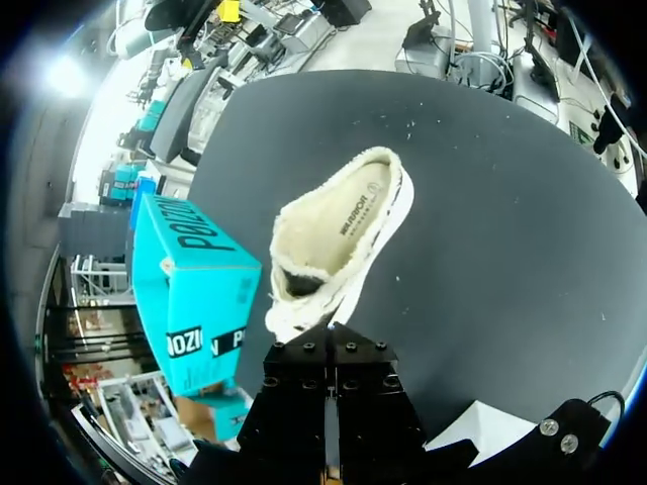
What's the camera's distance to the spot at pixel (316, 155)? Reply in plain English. The spot at pixel (316, 155) is at a depth of 11.8 inches.
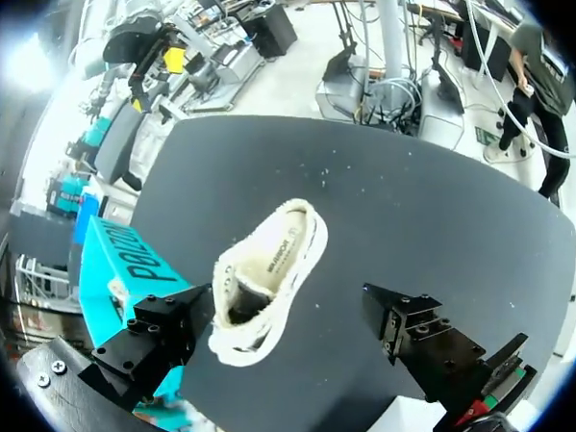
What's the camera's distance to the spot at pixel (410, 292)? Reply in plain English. The spot at pixel (410, 292) is at a depth of 8.6 inches.
